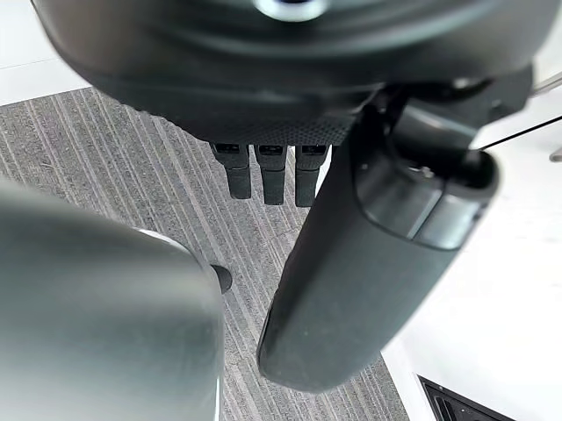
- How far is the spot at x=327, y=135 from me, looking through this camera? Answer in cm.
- 7.3 centimetres.
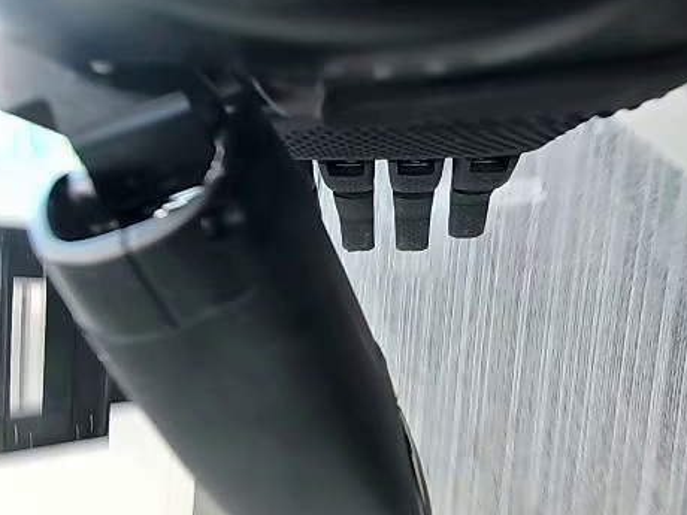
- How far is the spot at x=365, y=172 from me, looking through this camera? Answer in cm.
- 12.1 centimetres.
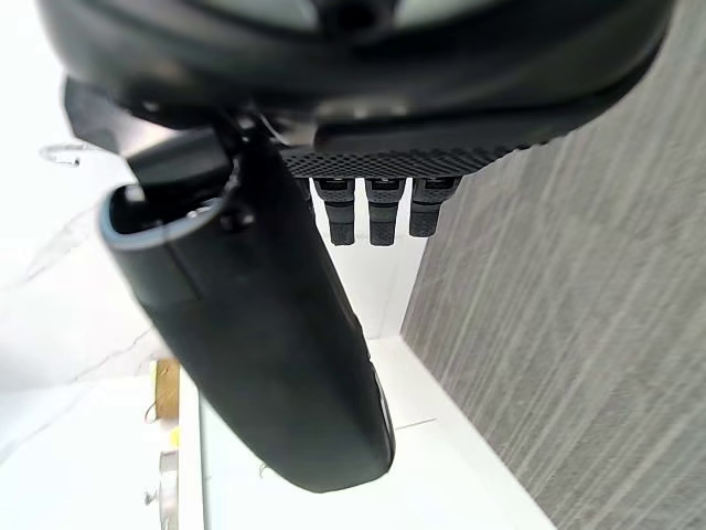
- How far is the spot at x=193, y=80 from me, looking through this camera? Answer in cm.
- 4.4 centimetres.
